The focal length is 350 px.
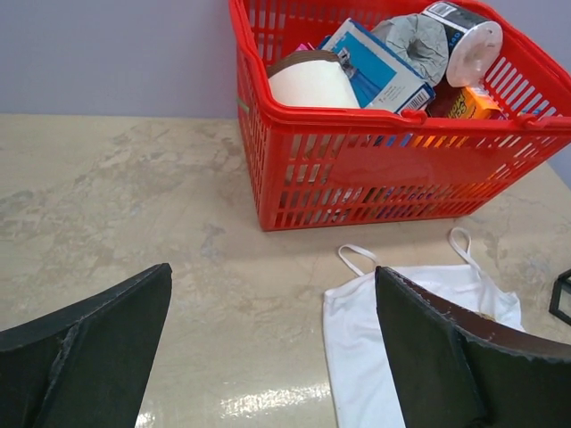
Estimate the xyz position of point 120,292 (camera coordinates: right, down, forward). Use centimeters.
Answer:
(-5.3, 2.4, 10.8)

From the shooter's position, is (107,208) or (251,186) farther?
(251,186)

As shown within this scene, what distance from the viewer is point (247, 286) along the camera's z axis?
455 millimetres

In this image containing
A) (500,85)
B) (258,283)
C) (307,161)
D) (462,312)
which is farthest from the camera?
(500,85)

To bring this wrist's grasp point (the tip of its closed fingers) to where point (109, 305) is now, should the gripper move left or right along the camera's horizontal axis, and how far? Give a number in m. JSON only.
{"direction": "left", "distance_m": 0.043}

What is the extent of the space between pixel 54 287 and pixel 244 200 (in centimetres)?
26.9

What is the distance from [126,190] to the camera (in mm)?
506

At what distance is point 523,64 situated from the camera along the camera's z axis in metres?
0.52

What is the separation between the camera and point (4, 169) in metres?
0.48

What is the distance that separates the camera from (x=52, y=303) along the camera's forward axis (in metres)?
0.39

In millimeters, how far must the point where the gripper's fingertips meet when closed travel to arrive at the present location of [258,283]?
322

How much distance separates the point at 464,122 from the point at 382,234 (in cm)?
23.7

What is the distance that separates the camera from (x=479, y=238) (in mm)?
593

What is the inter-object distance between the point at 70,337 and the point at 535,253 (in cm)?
70.6

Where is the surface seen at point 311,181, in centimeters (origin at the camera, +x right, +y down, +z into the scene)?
(2.4, -4.2, 41.3)

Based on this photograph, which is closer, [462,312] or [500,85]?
[462,312]

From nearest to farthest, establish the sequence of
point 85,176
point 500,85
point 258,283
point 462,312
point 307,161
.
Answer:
point 462,312, point 307,161, point 258,283, point 85,176, point 500,85

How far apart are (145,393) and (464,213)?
0.54 metres

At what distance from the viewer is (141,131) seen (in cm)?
58.1

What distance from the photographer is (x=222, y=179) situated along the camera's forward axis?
1.819ft

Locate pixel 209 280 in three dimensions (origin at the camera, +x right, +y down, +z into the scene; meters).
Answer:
(-0.106, 0.082, 0.449)

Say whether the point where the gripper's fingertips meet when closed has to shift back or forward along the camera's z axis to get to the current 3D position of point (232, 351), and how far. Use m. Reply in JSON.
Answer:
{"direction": "forward", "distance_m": 0.255}

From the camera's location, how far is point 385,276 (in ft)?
0.43

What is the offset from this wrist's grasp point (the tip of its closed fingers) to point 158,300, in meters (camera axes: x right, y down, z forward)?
(-0.043, 0.008, -0.015)

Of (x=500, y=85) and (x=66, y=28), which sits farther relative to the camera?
(x=500, y=85)

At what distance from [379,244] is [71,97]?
54.4 centimetres

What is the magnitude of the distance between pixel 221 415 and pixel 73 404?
32.8 cm
